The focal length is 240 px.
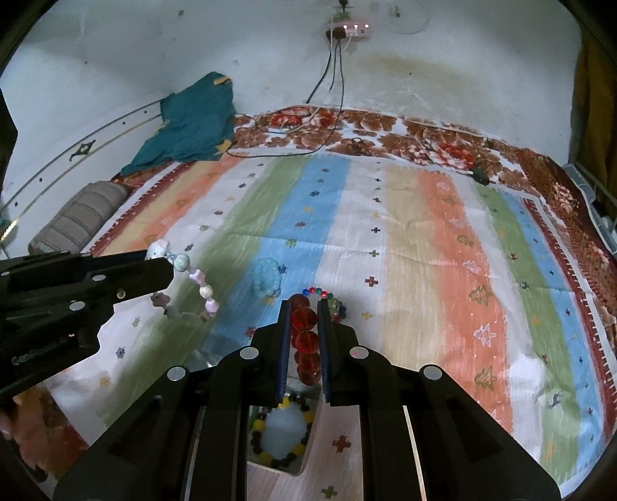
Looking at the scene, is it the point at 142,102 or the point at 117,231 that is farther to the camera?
the point at 142,102

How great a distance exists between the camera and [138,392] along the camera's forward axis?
21.1cm

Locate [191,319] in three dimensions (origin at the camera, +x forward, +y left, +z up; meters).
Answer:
(0.305, 0.169, -0.098)

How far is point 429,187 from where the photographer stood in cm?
55.2

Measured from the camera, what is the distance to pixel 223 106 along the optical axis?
2.907 feet

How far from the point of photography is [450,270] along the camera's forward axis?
13.76 inches

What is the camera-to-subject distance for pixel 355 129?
810mm

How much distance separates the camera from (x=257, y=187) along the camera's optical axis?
0.567 meters

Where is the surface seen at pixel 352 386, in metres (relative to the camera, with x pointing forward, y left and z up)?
(0.067, -0.014, -0.044)

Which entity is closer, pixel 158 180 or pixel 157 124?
pixel 158 180

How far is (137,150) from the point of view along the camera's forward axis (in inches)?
33.47

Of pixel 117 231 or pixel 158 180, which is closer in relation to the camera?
pixel 117 231

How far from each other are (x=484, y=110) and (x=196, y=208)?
1127 millimetres

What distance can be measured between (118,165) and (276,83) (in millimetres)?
804

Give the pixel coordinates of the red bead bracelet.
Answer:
(306, 339)

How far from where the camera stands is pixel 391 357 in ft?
0.856

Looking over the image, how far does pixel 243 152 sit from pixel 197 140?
0.677 feet

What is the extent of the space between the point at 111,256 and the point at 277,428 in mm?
229
